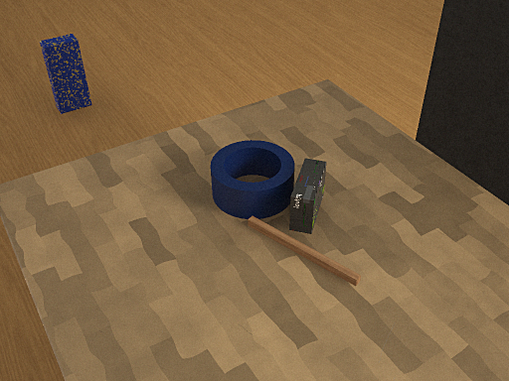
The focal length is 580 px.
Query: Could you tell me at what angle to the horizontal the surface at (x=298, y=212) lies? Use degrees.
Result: 90
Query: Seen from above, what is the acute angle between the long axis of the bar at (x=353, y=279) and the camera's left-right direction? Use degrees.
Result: 39
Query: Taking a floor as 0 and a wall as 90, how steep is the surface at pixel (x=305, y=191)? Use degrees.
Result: 0
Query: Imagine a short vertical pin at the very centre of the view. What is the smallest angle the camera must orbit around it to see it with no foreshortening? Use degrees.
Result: 40
